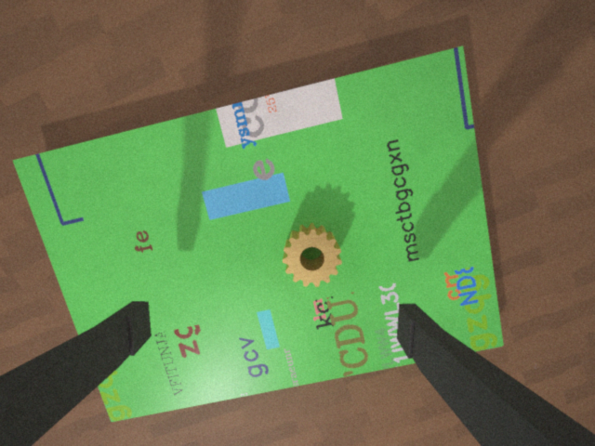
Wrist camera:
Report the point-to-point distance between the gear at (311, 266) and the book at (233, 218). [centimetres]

4.5 centimeters

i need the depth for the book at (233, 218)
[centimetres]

14.8 centimeters

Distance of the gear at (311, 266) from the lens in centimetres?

13.9 centimeters

